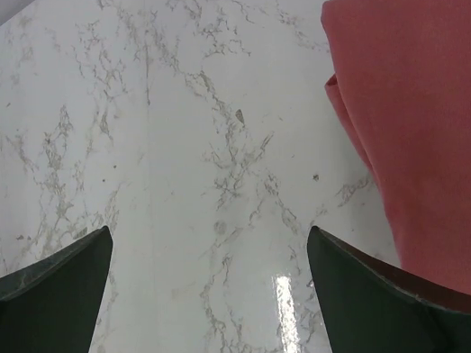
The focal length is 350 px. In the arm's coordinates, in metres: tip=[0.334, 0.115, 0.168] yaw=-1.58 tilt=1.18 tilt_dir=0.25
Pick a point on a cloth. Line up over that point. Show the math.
Cloth: pixel (415, 88)
Where the gripper would land: (313, 254)
Offset right in the picture ≈ 0.084 m
Offset up in the picture ≈ 0.083 m
Picture right, in the arm's axes = (cos(yaw), sin(yaw)) = (cos(-1.58), sin(-1.58)) = (-0.009, -1.000)
Picture up, in the arm's axes = (-sin(yaw), cos(yaw)) = (1.000, -0.009)
Move = offset right × picture right + offset up × picture up = 0.084 × (-0.009, -1.000) + 0.083 × (1.000, -0.009) = (0.082, -0.085) m
Goal = tip + move = (0.334, 0.115) + (0.082, -0.085) = (0.416, 0.030) m
Length of the move = √(0.082² + (-0.085)²) = 0.118 m
Already lined up (within 0.02 m)? 0.118 ≥ 0.02, so no
